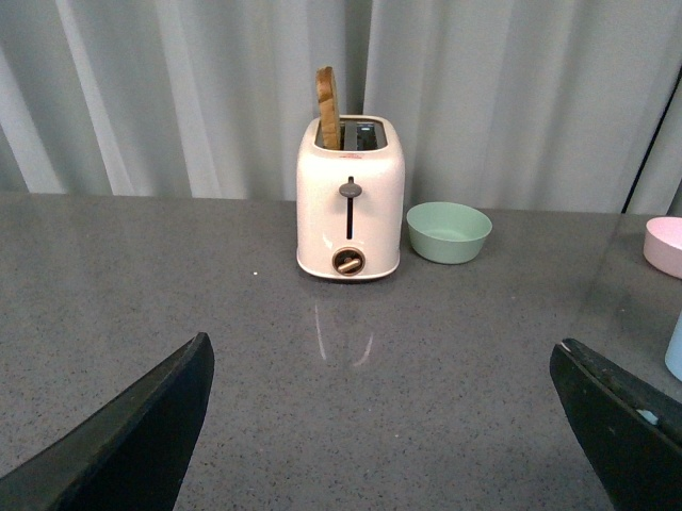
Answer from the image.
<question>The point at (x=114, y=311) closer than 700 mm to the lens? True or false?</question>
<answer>True</answer>
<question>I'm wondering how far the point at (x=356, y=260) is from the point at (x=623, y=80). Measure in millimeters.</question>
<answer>About 502 mm apart.</answer>
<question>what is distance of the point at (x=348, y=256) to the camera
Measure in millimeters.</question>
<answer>It's 507 mm away.</answer>
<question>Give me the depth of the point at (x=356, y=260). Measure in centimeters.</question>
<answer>Its depth is about 50.8 cm.</answer>
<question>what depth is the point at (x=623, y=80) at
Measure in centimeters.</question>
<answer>Roughly 63.0 cm.</answer>
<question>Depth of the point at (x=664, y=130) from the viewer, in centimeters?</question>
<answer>68.5 cm from the camera.</answer>
